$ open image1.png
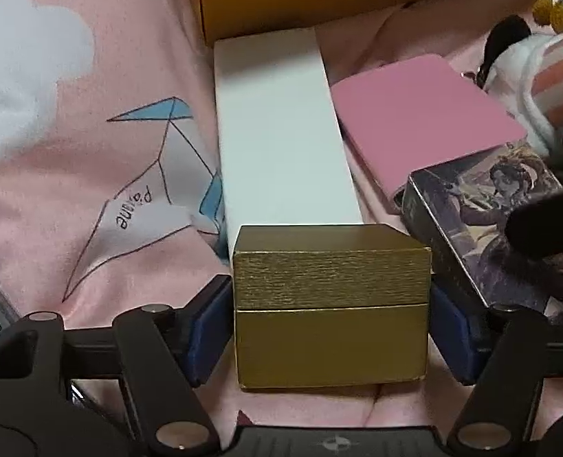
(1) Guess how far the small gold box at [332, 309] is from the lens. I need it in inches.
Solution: Roughly 5.2 inches.
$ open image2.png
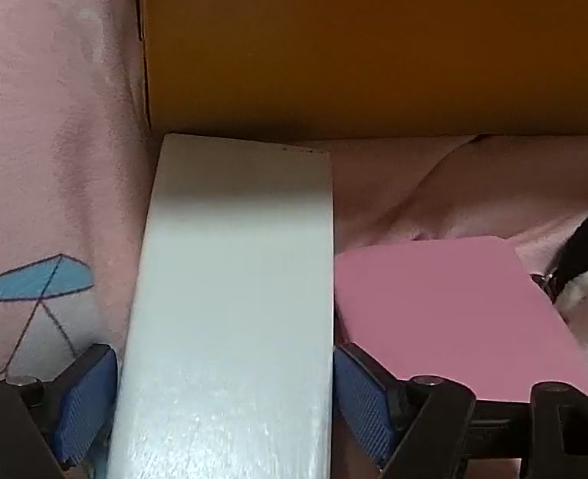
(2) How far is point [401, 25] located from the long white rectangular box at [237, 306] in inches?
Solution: I'd say 3.2 inches.
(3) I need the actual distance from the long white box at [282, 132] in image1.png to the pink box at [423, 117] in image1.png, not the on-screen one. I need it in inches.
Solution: I'd say 2.8 inches.
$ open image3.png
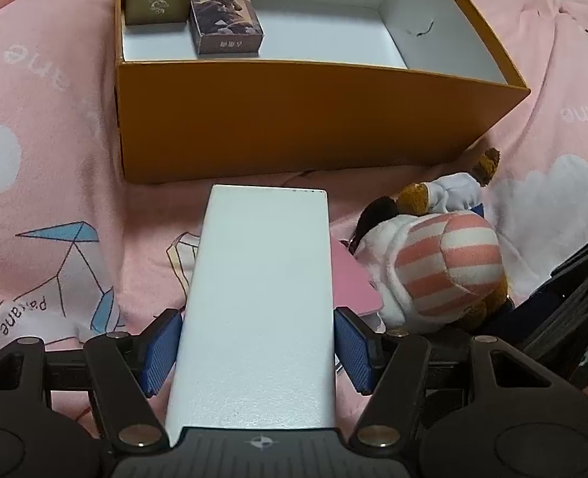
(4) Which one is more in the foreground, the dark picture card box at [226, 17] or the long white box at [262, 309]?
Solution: I'd say the long white box.
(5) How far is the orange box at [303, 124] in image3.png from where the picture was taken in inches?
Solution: Roughly 9.4 inches from the viewpoint.
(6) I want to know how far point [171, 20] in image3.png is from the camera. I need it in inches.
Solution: 12.3 inches from the camera.
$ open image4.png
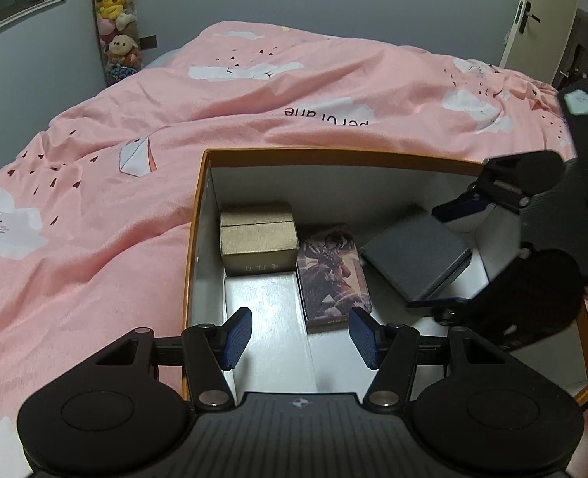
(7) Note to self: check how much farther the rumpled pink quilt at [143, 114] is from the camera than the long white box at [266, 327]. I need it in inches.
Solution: The rumpled pink quilt at [143, 114] sits 6.2 inches further back.
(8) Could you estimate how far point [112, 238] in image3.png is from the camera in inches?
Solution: Depth: 8.6 inches.
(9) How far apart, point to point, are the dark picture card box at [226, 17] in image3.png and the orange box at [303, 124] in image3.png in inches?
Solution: Somewhere around 6.1 inches.
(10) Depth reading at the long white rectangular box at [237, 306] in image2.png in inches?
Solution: It's roughly 5.6 inches from the lens.
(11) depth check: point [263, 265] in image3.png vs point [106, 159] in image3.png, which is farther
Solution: My answer is point [106, 159] in image3.png.
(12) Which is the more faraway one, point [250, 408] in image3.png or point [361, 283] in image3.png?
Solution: Point [361, 283] in image3.png, by depth.
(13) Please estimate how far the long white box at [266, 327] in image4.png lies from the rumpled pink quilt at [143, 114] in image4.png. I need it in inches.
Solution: Best guess: 14.3 inches.
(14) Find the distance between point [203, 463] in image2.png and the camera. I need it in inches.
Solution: About 4.6 inches.
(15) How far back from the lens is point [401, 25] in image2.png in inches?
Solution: About 5.3 inches.
